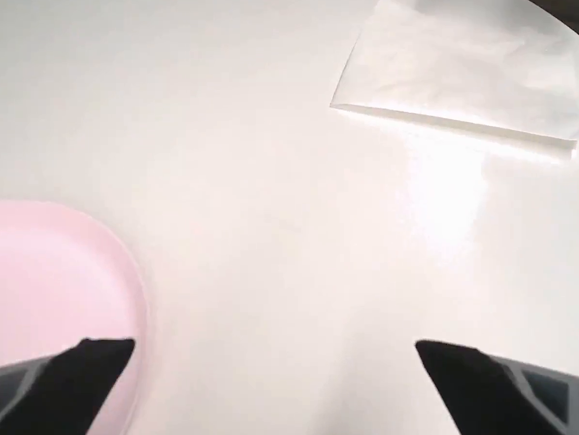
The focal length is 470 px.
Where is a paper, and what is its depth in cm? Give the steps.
Position in the image: (496, 78)
Edges: (353, 50), (576, 85)
Span in the image = √((576 − 353)² + (85 − 50)²) = 226 px
True span ≈ 17.2 cm
Distance from the camera = focal length × true span / span in the image = 470 × 17.2 / 226 = 35.8 cm
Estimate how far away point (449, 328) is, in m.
0.21
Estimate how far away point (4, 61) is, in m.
0.40
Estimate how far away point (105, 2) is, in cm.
47.2
